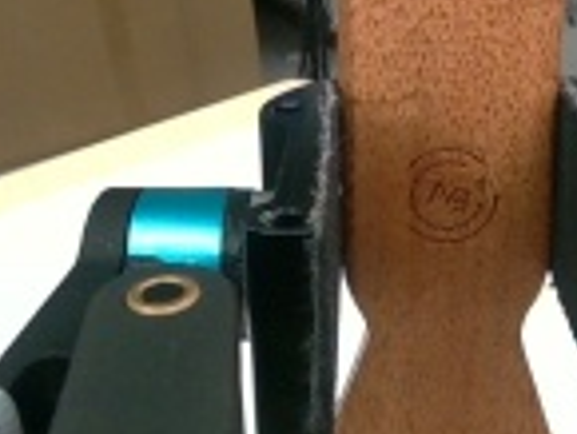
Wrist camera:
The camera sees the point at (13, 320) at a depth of 23.8 inches.
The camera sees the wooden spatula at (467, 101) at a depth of 3.4 inches.
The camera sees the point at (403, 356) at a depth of 3.7 inches.
